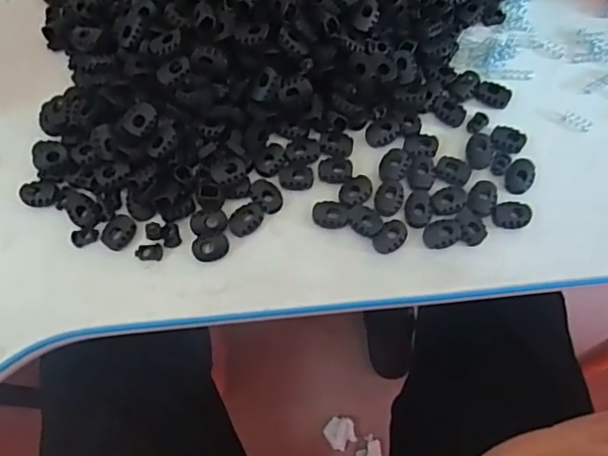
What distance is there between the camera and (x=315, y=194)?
348 mm

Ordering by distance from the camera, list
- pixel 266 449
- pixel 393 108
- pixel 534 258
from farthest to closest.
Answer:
pixel 266 449 > pixel 393 108 > pixel 534 258

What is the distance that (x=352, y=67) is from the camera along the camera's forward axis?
352 mm

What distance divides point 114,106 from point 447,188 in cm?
21.2

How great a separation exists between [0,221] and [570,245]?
353 millimetres

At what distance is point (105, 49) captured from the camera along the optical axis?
1.178 ft

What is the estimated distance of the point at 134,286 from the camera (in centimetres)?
33.6

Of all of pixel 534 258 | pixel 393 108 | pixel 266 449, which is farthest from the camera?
pixel 266 449

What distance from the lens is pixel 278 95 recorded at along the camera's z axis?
0.340 metres

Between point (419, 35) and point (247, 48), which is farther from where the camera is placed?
point (419, 35)

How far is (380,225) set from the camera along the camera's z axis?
33.3 cm

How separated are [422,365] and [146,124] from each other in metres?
0.290

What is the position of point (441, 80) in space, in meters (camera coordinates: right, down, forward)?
(0.093, -0.099, 0.370)

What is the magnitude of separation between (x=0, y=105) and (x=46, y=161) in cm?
7.1

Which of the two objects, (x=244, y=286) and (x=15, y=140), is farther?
(x=15, y=140)

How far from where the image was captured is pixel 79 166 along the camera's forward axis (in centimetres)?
34.8

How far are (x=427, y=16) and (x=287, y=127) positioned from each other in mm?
126

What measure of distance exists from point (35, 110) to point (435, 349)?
0.348 metres

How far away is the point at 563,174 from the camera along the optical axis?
1.163ft

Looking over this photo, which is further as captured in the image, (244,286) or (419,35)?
(419,35)

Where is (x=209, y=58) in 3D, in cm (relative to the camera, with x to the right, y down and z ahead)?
(-5.6, -10.1, 33.0)

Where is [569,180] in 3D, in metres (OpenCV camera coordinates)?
(0.173, -0.031, 0.354)

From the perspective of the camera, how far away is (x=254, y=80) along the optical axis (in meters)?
0.339
